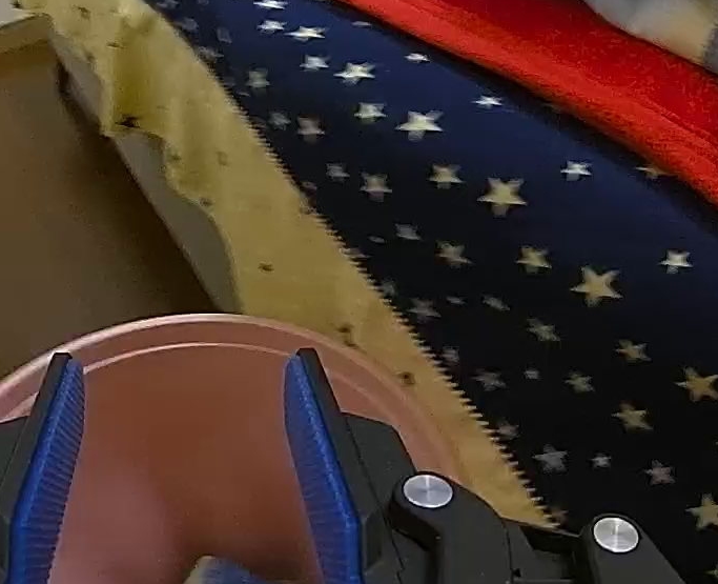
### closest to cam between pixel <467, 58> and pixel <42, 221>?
Pixel <467, 58>, I think.

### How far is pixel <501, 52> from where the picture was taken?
Looks like 20.5 centimeters.

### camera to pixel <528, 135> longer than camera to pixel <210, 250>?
no

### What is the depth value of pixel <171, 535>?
The camera is 42.7 centimeters from pixel <171, 535>.

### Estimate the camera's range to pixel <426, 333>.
Around 26.8 centimeters.

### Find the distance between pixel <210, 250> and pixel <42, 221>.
55.8 centimeters or so.

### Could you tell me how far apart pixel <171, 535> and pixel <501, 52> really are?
Looks like 38.1 centimeters.

